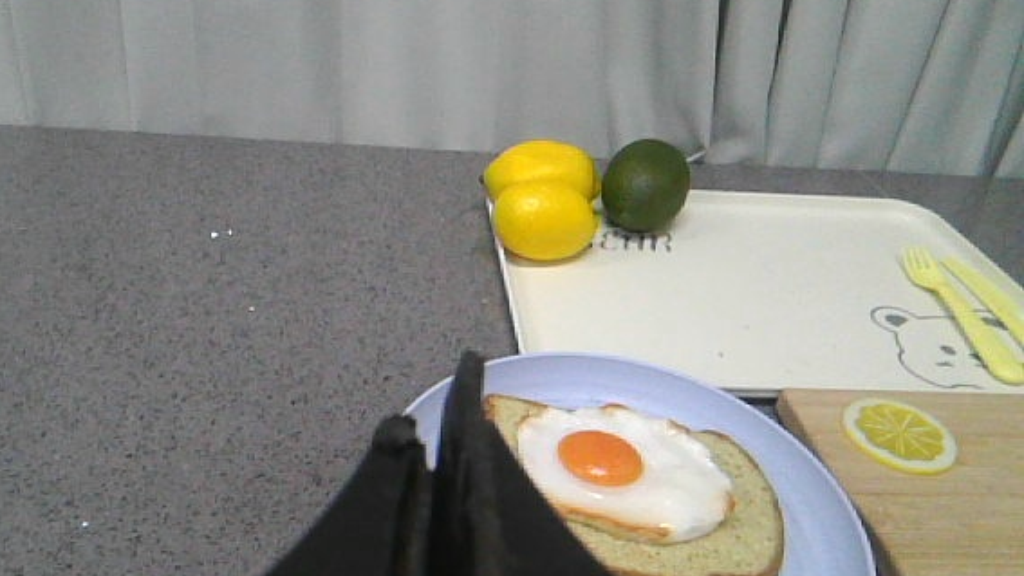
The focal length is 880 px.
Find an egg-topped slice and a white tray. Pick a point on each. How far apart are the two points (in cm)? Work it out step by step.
Egg-topped slice: pixel (623, 472), depth ~ 41.6 cm
White tray: pixel (768, 293), depth ~ 63.4 cm
Offset across the image ~ 16.7 cm
Depth offset = 63.4 - 41.6 = 21.8 cm
Straight-line distance = sqrt(offset across the image**2 + depth offset**2) = sqrt(16.7**2 + 21.8**2) = 27.5 cm
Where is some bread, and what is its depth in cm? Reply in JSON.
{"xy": [717, 571], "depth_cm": 38.6}
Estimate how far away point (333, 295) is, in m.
0.60
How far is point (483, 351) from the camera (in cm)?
55.3
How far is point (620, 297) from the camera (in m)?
0.61
